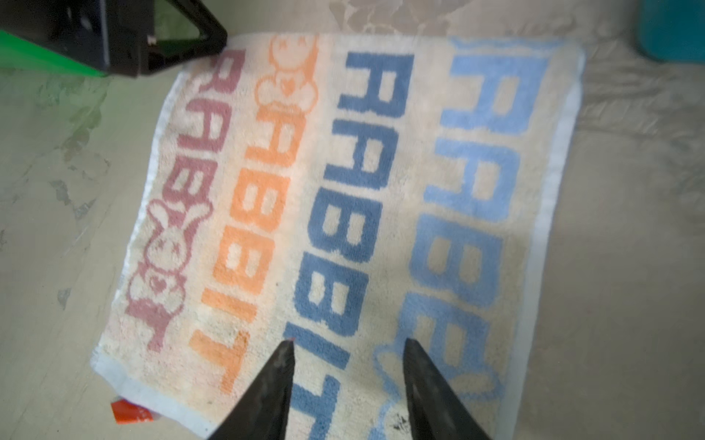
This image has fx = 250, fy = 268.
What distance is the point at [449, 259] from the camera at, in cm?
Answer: It's roughly 13.3 cm from the lens.
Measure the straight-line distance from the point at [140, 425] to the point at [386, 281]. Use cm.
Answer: About 19.6 cm.
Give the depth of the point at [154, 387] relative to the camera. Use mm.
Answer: It's roughly 172 mm from the lens.
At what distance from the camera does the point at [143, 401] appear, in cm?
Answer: The point at [143, 401] sits about 17.2 cm away.
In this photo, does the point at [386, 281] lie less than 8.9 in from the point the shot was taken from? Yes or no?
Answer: Yes
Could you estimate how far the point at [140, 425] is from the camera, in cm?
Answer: About 17.0 cm.
